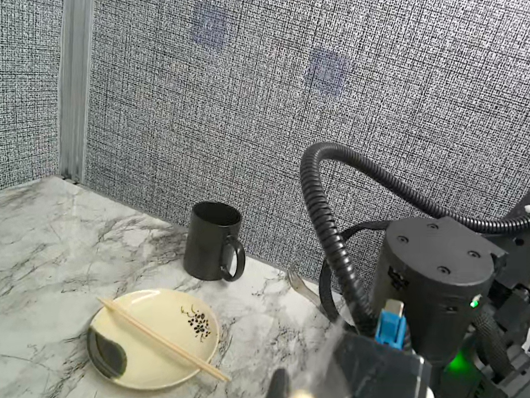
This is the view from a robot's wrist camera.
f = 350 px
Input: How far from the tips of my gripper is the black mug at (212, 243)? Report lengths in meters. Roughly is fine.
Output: Approximately 0.45 m.
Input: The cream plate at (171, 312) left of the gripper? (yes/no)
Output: yes
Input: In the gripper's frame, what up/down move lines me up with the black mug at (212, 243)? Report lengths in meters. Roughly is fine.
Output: In gripper coordinates, the vertical correction needed to align with the black mug at (212, 243) is 0.22 m down.
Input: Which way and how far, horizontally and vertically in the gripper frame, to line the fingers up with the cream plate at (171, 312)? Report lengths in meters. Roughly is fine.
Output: Go 0.15 m to the left and 0.26 m down.
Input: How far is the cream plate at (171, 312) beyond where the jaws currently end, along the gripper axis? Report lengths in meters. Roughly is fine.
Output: That'd be 0.28 m.
